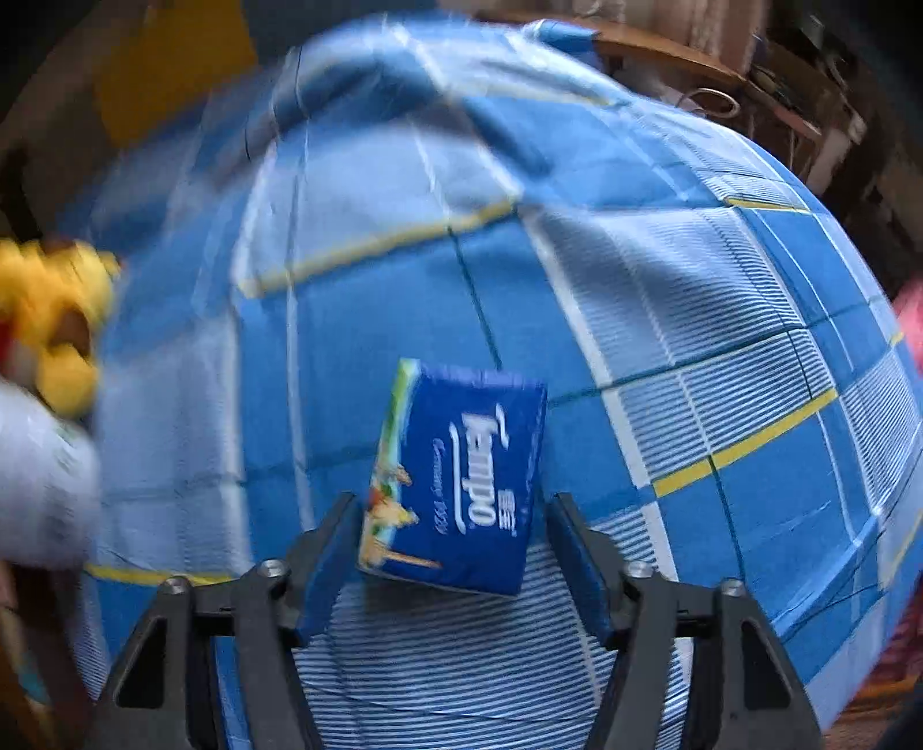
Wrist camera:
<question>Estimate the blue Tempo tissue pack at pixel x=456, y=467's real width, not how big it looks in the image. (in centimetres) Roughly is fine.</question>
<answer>approximately 5 centimetres</answer>
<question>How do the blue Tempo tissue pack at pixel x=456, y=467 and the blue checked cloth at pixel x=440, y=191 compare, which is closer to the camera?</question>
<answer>the blue Tempo tissue pack</answer>
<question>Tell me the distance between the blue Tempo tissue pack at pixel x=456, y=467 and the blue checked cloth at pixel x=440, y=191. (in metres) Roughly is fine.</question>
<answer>approximately 0.17 metres</answer>
